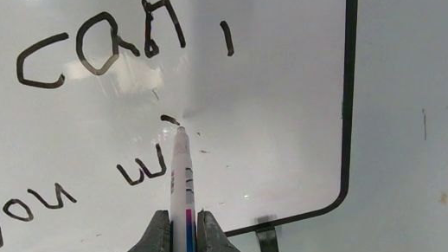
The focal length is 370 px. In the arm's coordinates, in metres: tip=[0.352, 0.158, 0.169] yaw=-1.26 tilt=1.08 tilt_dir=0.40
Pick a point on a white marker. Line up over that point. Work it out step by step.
White marker: at (179, 184)
Where the gripper would land: (186, 219)
Error right in the picture ≈ -0.004 m
Error up in the picture ≈ 0.014 m
Picture right, in the arm's axes = (cos(yaw), sin(yaw)) = (cos(-1.26), sin(-1.26)) = (0.306, -0.952)
Picture up, in the arm's axes = (-sin(yaw), cos(yaw)) = (0.952, 0.306)
Move = error right · picture right + error up · picture up = -0.004 · (0.306, -0.952) + 0.014 · (0.952, 0.306) = (0.012, 0.008) m
Goal = tip + move = (0.352, 0.158) + (0.012, 0.008) = (0.364, 0.166) m
Length of the move = √(0.012² + 0.008²) = 0.014 m
Already lined up (within 0.02 m)? 0.014 < 0.02, so yes
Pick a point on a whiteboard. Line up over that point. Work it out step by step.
Whiteboard: at (269, 140)
Where the gripper would land: (186, 219)
Error right in the picture ≈ 0.038 m
Error up in the picture ≈ 0.053 m
Picture right, in the arm's axes = (cos(yaw), sin(yaw)) = (cos(-1.26), sin(-1.26)) = (0.306, -0.952)
Picture up, in the arm's axes = (-sin(yaw), cos(yaw)) = (0.952, 0.306)
Move = error right · picture right + error up · picture up = 0.038 · (0.306, -0.952) + 0.053 · (0.952, 0.306) = (0.062, -0.020) m
Goal = tip + move = (0.352, 0.158) + (0.062, -0.020) = (0.414, 0.138) m
Length of the move = √(0.062² + (-0.020)²) = 0.065 m
Already lined up (within 0.02 m)? 0.065 ≥ 0.02, so no
